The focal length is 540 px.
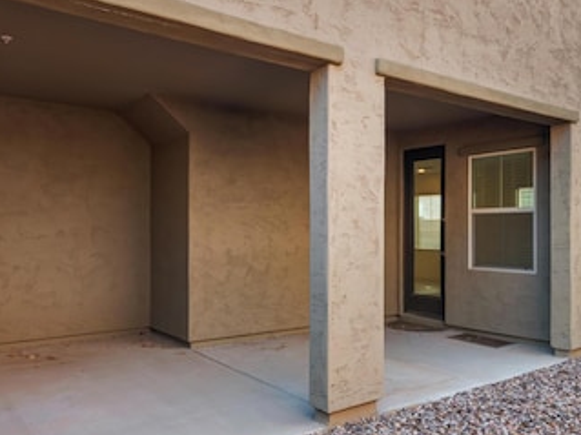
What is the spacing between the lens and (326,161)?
385 centimetres

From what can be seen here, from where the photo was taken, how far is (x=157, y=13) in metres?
3.15

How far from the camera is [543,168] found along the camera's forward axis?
21.9ft

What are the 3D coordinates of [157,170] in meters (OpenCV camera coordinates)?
(-1.75, -0.61, 7.03)

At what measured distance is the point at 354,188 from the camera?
13.1ft

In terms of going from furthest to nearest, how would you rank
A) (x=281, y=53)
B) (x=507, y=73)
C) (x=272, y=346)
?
(x=272, y=346) > (x=507, y=73) > (x=281, y=53)

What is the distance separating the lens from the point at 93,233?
6714 mm

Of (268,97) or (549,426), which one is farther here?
(268,97)

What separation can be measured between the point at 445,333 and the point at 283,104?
3723 mm

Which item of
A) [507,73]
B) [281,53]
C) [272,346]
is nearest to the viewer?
[281,53]

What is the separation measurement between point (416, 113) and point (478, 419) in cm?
396

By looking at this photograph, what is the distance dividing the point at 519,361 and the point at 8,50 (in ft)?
19.4

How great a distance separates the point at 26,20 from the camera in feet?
12.8

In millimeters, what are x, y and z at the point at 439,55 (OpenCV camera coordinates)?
(1269, -1382, 4704)

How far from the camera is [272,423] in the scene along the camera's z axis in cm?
395

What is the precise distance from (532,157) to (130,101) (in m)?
4.92

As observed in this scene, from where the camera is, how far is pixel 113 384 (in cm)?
480

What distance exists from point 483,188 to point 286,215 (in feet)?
8.68

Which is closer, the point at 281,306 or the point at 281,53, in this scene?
the point at 281,53

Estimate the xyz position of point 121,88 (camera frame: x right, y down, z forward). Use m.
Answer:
(-1.81, -1.37, 5.74)

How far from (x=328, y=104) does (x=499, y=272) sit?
426 cm

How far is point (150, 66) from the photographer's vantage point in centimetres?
498

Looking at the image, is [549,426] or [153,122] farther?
[153,122]
